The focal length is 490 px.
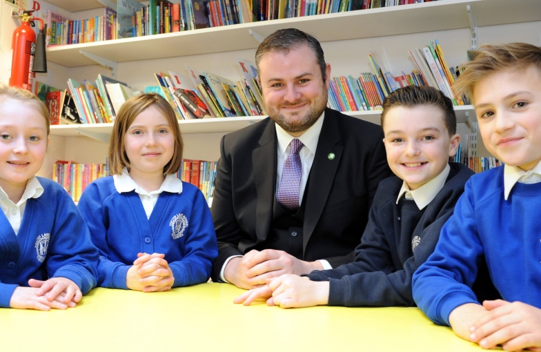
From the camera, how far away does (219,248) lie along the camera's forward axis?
1736mm

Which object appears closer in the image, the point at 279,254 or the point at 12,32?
the point at 279,254

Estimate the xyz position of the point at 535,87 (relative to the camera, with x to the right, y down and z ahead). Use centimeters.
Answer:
(55, -18, 103)

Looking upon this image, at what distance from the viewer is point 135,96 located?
1767 mm

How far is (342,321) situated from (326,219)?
2.19 feet

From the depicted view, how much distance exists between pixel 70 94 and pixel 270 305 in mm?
2485

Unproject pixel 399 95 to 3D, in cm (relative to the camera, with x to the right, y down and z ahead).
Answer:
(39, -24, 149)

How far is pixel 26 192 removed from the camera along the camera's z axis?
1.33 meters

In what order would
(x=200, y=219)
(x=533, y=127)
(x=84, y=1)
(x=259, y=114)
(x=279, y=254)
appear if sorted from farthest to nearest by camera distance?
(x=84, y=1) → (x=259, y=114) → (x=200, y=219) → (x=279, y=254) → (x=533, y=127)

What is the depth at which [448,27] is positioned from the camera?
8.65ft

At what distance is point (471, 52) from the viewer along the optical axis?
1290 millimetres

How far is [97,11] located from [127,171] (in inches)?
88.4

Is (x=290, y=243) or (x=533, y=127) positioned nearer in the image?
(x=533, y=127)

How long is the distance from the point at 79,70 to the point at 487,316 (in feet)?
11.0

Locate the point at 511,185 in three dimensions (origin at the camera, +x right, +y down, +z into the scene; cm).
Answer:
(51, 2, 105)

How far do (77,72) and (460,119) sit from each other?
2621mm

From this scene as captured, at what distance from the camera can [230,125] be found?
2870 millimetres

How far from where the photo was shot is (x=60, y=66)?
3.51 metres

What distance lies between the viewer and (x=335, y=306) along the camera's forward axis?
1.17m

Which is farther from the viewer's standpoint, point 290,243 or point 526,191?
point 290,243

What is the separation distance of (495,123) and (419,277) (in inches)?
14.4

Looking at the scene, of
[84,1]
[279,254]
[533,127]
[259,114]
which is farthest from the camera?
[84,1]

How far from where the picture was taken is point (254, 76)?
2734 millimetres
